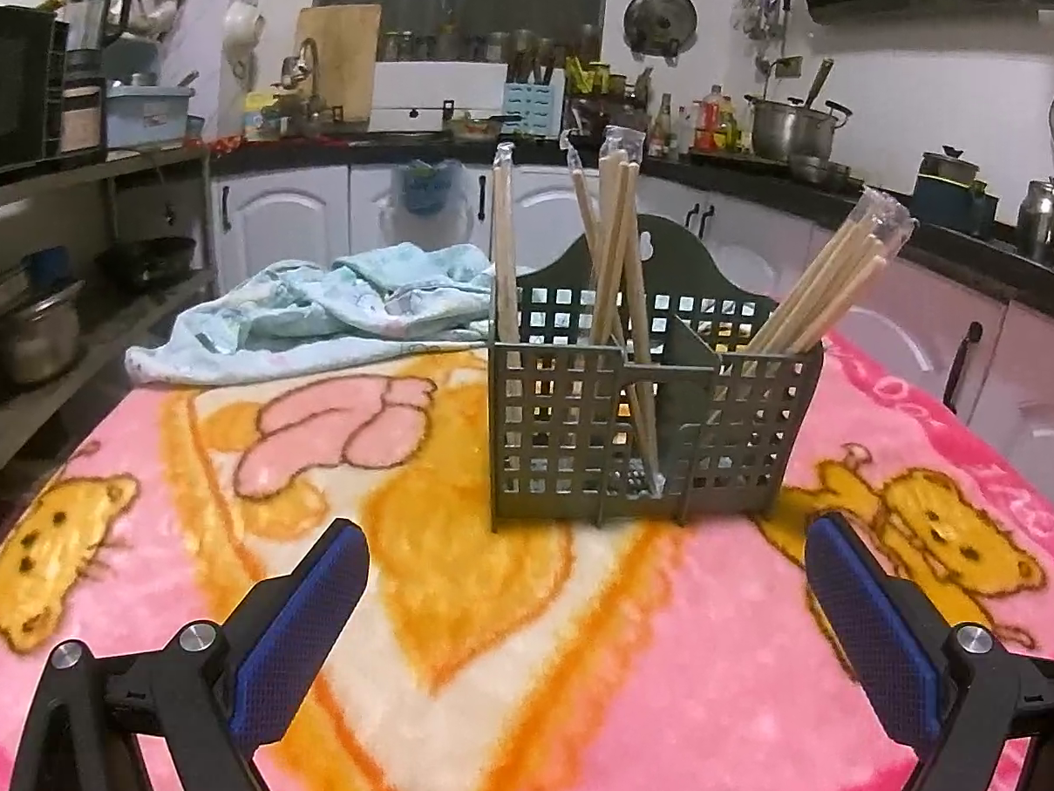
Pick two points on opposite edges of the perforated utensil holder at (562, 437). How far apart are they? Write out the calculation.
True size ≈ 17.6 cm
Edges: (651, 215), (659, 517)
Apparent size = sqrt((659 - 651)^2 + (517 - 215)^2) = 302 px
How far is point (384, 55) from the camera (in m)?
1.643
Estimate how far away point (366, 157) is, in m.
1.289
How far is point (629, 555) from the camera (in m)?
0.275
